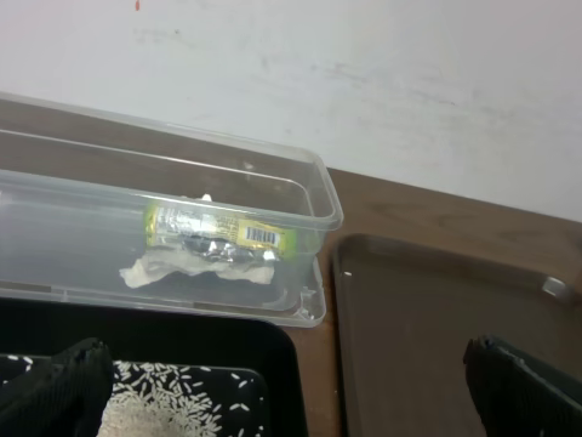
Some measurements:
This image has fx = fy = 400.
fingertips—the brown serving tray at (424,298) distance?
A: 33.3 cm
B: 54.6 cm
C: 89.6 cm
A

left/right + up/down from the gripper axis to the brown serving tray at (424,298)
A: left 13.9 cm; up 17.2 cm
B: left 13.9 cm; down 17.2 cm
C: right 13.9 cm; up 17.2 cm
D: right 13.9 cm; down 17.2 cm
D

